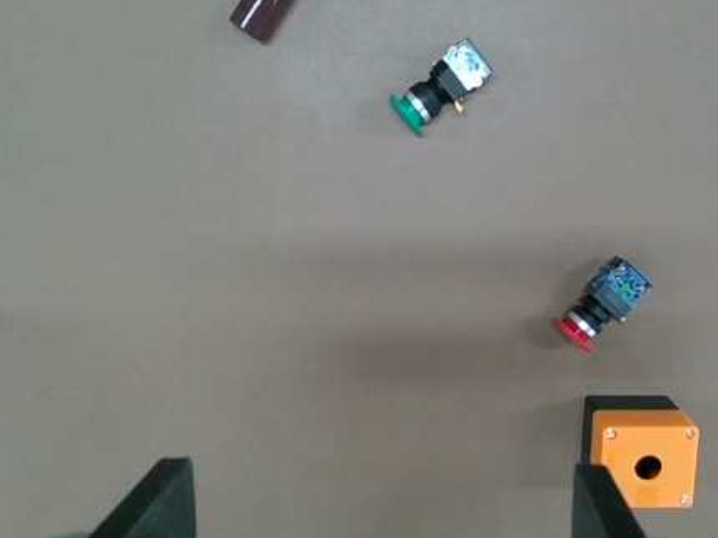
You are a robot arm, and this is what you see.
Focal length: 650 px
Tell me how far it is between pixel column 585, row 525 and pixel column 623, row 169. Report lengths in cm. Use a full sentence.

The direct distance between pixel column 585, row 525 and pixel column 623, row 169 works out to 44 cm.

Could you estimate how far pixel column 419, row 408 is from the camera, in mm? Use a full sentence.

The range from the camera to pixel column 419, row 408 is 577 mm.

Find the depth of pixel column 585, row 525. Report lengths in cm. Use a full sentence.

Looking through the camera, pixel column 585, row 525 is about 14 cm away.

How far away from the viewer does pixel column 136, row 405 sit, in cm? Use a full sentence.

In this image, the depth of pixel column 136, row 405 is roughly 60 cm.

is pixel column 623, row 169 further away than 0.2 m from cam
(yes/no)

Yes.

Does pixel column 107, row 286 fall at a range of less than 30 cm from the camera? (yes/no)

No.

